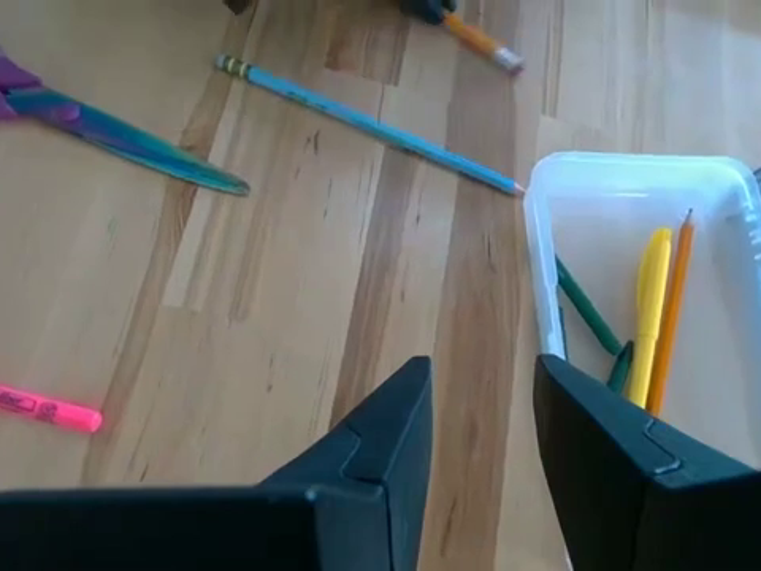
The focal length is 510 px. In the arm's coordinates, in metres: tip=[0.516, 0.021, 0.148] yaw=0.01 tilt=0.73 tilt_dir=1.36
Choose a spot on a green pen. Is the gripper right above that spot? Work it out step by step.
Green pen: at (587, 318)
Spot straight below the gripper: (395, 429)
Gap right in the picture ≈ 0.103 m
Gap up in the picture ≈ 0.060 m
Picture right, in the arm's axes = (cos(yaw), sin(yaw)) = (cos(0.01), sin(0.01)) = (1.000, 0.010)
Picture up, in the arm's axes = (-sin(yaw), cos(yaw)) = (-0.010, 1.000)
Move = gap right · picture right + gap up · picture up = 0.103 · (1.000, 0.010) + 0.060 · (-0.010, 1.000) = (0.102, 0.061) m
Target = tip + move = (0.516, 0.021) + (0.102, 0.061) = (0.618, 0.082) m
Distance to move = √(0.102² + 0.061²) = 0.119 m
Lined up (within 0.02 m)? 0.119 ≥ 0.02, so no
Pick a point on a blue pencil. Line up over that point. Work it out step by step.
Blue pencil: at (368, 122)
Spot straight below the gripper: (395, 429)
Gap right in the picture ≈ -0.020 m
Gap up in the picture ≈ 0.166 m
Picture right, in the arm's axes = (cos(yaw), sin(yaw)) = (cos(0.01), sin(0.01)) = (1.000, 0.010)
Picture up, in the arm's axes = (-sin(yaw), cos(yaw)) = (-0.010, 1.000)
Move = gap right · picture right + gap up · picture up = -0.020 · (1.000, 0.010) + 0.166 · (-0.010, 1.000) = (-0.022, 0.166) m
Target = tip + move = (0.516, 0.021) + (-0.022, 0.166) = (0.494, 0.187) m
Distance to move = √((-0.022)² + 0.166²) = 0.167 m
Lined up already (within 0.02 m)? 0.167 ≥ 0.02, so no
